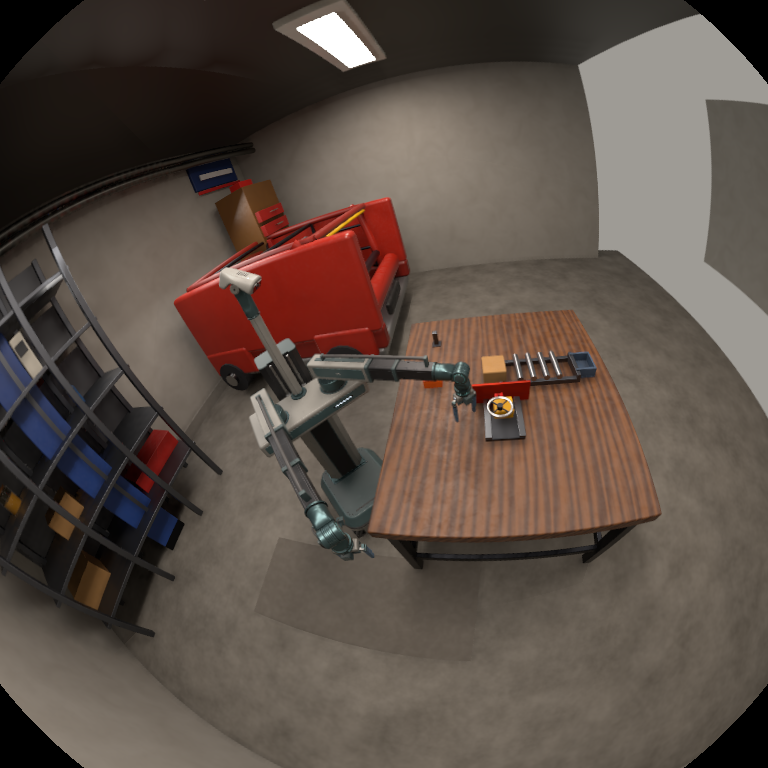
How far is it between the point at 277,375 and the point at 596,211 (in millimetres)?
5487

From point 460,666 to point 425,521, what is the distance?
108.5 cm

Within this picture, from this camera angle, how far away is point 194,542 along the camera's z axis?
207.7 centimetres

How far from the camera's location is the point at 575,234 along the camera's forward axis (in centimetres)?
389.0

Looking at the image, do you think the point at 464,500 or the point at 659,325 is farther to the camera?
the point at 659,325

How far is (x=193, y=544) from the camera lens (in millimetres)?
2061

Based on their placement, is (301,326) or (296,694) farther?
(301,326)

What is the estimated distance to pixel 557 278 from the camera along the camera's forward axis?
12.351ft

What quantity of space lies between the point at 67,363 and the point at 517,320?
389.1 centimetres

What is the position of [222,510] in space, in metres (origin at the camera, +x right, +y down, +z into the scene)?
(-1.524, 1.194, 2.307)

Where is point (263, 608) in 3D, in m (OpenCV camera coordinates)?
(-0.861, 1.603, 1.544)

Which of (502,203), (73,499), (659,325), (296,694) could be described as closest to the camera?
(296,694)

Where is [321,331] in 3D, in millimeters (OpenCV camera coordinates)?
(-588, -494, 2693)

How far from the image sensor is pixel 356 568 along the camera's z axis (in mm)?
1687

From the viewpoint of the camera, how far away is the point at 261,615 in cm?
151.1

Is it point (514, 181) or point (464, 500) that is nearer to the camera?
point (464, 500)

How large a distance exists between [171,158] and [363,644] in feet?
18.106

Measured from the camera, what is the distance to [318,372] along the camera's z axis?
1338 millimetres

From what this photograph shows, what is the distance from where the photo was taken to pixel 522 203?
381.5cm

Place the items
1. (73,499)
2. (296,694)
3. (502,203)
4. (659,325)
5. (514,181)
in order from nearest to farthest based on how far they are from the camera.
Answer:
(296,694) → (73,499) → (659,325) → (514,181) → (502,203)

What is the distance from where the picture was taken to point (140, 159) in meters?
2.004

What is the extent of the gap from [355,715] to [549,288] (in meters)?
4.956

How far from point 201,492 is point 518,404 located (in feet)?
9.936
